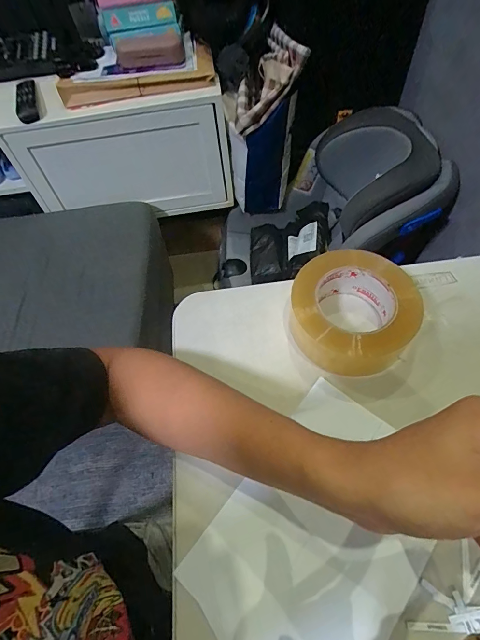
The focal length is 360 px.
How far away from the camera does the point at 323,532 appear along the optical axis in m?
0.302

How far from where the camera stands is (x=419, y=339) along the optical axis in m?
0.388

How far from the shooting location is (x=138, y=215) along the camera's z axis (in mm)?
1172

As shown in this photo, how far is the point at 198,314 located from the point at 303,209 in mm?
879

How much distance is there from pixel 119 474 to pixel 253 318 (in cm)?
83.7

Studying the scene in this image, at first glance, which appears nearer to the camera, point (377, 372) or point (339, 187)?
point (377, 372)

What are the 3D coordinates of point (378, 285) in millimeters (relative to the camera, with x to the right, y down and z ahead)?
(150, -37, 390)

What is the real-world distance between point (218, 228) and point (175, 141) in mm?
462

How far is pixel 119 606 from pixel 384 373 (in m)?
0.333

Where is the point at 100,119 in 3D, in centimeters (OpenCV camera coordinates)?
(-35.7, -51.4, 92.2)

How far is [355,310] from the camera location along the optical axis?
41.1 cm

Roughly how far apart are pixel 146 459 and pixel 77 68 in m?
1.082

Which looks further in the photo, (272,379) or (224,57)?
(224,57)

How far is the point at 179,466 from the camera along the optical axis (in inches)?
13.32

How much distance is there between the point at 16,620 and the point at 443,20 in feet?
4.035

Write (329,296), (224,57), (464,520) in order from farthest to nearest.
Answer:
(224,57)
(329,296)
(464,520)

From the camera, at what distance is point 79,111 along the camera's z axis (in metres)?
0.906

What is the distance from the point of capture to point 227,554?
0.296 meters

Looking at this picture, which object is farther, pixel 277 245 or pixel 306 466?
pixel 277 245

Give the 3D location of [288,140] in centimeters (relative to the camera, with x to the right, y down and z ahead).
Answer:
(13.5, -50.4, 100.8)

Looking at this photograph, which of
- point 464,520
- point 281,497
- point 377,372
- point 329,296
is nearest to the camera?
point 464,520

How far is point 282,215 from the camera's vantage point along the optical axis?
1.203 meters

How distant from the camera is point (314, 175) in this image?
1125mm
